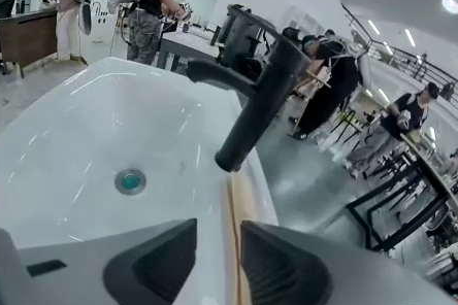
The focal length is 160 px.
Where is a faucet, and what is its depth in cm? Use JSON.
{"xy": [288, 63], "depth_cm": 14.3}
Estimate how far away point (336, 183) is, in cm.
130.6
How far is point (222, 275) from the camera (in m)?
0.123
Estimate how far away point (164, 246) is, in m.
0.067
